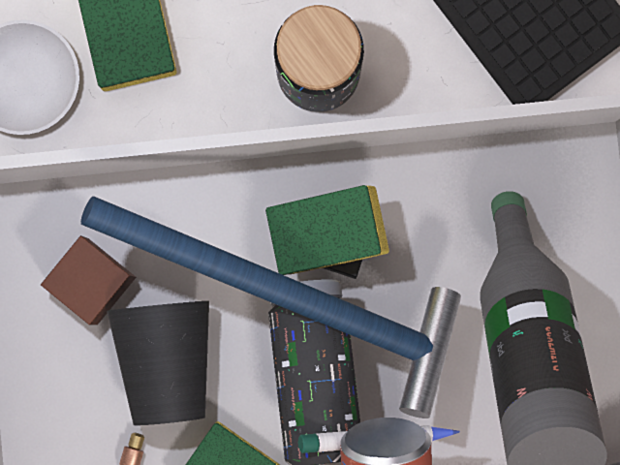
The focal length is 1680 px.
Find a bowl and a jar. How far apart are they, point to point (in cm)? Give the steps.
Bowl: at (35, 77), depth ≈ 151.7 cm
Jar: at (319, 57), depth ≈ 138.4 cm
Offset across the image ≈ 25.6 cm
Depth offset = 151.7 - 138.4 = 13.3 cm
Distance = √(offset across the image² + depth offset²) = √(25.6² + 13.3²) = 28.8 cm
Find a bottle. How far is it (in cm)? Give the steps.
Position in the image: (537, 351)
Opposite edges: (487, 339), (577, 324)
Apparent size = √((577 - 487)² + (339 - 324)²) = 91 px
True size ≈ 7.4 cm
Depth = focal length × true size / apparent size = 1680 × 7.4 / 91 = 136.6 cm
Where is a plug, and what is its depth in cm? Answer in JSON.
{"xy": [133, 450], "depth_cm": 148.1}
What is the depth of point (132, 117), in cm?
151.9
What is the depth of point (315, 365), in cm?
139.6
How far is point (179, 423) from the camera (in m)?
1.501
